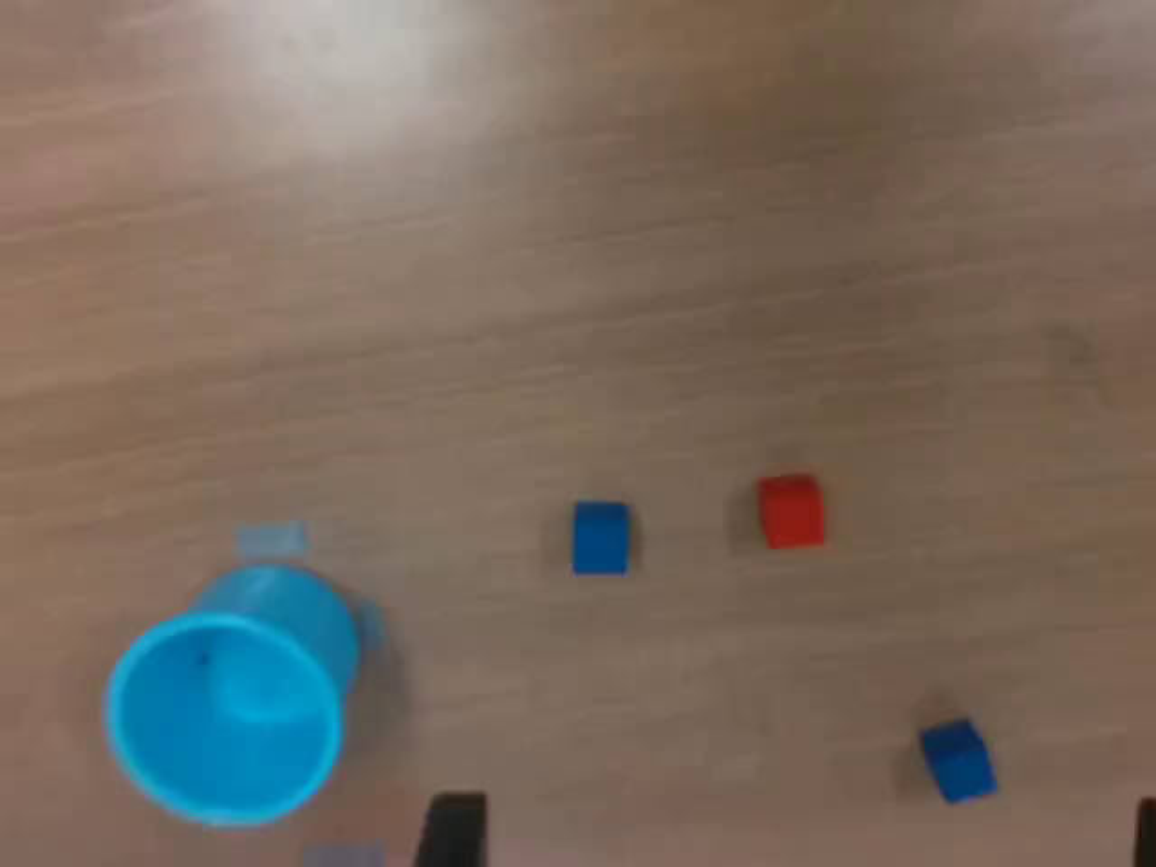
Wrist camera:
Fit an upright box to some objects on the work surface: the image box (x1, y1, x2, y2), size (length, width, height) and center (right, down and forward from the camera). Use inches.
1. red cube: [759, 475, 825, 549], [1.1, 1.0, 1.1], [3.8, 1.4, 19.9] in
2. blue cube: [573, 502, 630, 574], [1.0, 0.9, 1.2], [0.5, 1.8, 20.0] in
3. blue cube: [919, 719, 997, 804], [1.1, 1.0, 1.1], [7.2, 6.2, 21.2] in
4. blue cup: [105, 564, 359, 825], [3.8, 3.8, 3.1], [-5.8, 4.4, 19.9] in

